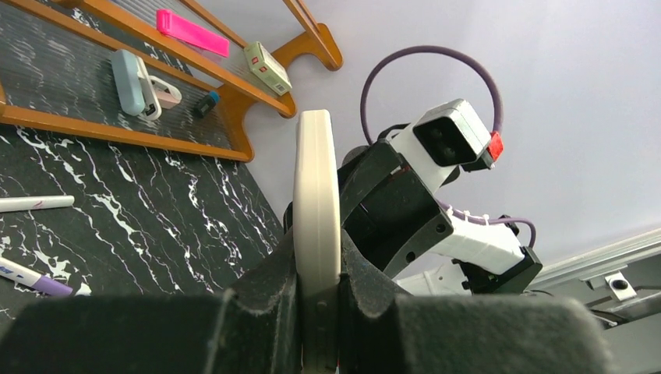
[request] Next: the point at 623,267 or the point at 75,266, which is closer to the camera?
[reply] The point at 75,266 is nearer the lens.
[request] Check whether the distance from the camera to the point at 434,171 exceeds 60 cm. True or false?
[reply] False
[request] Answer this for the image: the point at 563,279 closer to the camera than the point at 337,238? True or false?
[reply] False
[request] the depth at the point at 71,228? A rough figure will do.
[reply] 35 cm from the camera.
